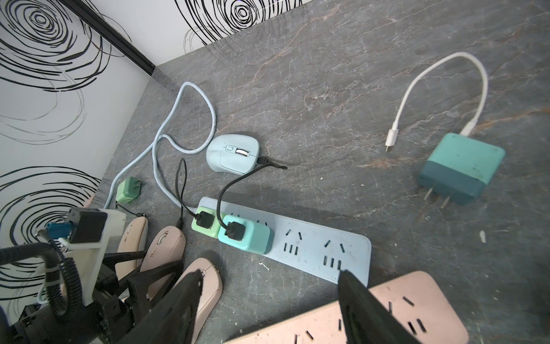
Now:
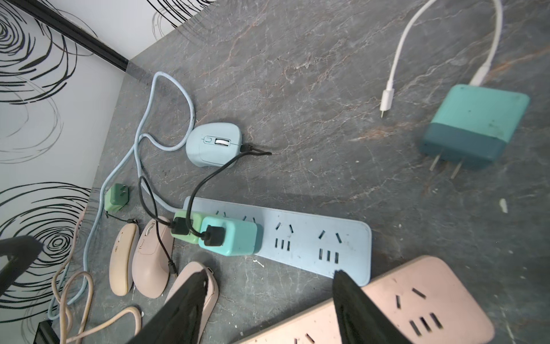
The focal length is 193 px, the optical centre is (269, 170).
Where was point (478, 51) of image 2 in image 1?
[468, 108]
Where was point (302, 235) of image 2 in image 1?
[310, 242]
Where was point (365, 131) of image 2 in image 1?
[371, 160]
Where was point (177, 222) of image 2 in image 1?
[203, 215]
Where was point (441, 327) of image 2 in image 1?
[425, 331]
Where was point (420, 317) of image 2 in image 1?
[408, 322]
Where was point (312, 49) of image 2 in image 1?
[330, 84]
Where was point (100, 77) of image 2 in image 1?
[127, 77]
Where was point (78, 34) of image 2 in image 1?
[115, 37]
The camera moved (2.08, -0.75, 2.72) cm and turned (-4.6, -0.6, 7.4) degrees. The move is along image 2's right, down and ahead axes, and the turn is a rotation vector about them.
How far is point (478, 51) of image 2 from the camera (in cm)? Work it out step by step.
In image 1: (468, 108)
Lens distortion: small, but non-square pixels can throw off triangulation
Depth ≈ 15.9 cm
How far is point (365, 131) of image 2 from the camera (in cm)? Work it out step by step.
In image 1: (371, 160)
Lens distortion: small
Corrected for the turn = (371, 160) rotated by (4.6, 0.6, -7.4) degrees = (371, 131)
Parallax in x = 371 − 365 = 6 px, too small to triangulate
Depth ≈ 19.0 cm
